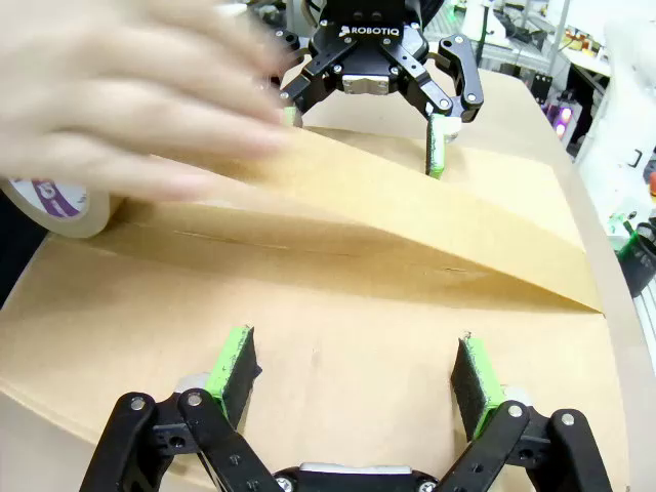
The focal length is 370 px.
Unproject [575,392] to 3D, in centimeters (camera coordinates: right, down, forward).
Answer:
(11.6, 6.6, 13.9)

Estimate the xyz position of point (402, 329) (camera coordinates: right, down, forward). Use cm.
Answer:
(3.4, 3.6, 16.6)

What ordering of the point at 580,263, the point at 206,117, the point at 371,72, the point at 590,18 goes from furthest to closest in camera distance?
1. the point at 590,18
2. the point at 371,72
3. the point at 580,263
4. the point at 206,117

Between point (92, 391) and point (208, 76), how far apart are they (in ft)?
0.473

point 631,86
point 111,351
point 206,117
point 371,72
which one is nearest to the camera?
point 206,117

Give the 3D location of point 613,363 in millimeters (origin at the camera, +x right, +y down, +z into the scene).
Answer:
(148, 58, 146)

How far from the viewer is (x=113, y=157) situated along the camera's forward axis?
0.111m

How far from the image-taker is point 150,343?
0.158m

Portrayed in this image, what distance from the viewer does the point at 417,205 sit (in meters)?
0.163

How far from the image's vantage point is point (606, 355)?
0.491ft

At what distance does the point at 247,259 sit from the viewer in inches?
7.59

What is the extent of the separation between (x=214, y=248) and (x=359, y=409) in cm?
11.4

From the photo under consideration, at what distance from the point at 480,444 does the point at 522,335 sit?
3.81 inches

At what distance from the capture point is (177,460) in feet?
0.383

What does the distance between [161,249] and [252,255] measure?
5.5 cm

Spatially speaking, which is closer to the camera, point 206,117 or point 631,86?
point 206,117

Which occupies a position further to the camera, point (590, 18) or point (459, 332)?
point (590, 18)

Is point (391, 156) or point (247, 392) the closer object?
point (247, 392)

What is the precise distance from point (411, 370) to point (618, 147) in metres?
0.574

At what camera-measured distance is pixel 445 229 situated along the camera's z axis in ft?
0.533

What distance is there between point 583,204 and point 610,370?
329 millimetres

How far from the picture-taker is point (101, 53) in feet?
0.300

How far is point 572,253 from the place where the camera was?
0.183 m
